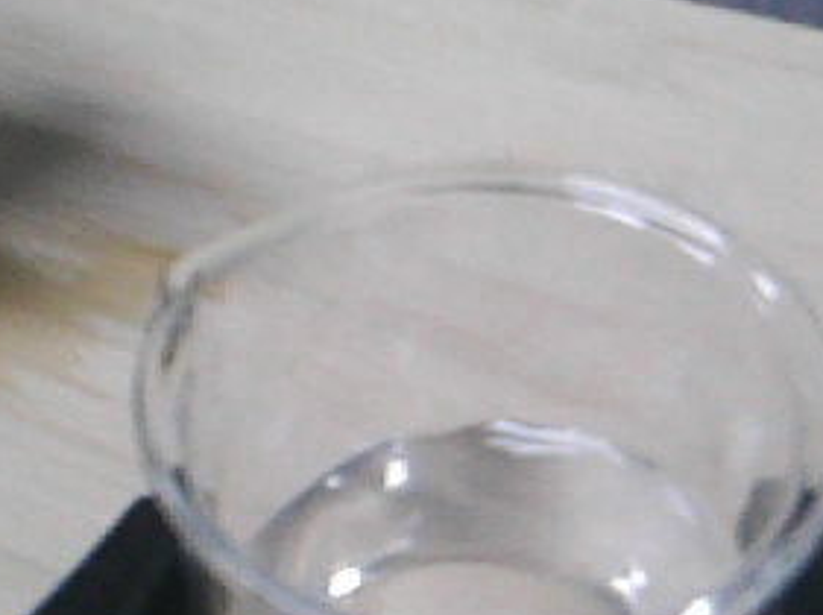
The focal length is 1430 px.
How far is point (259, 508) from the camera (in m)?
0.125
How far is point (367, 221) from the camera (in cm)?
11.9
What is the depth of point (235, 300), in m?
0.114
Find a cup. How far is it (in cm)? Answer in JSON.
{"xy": [496, 437], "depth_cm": 13.0}
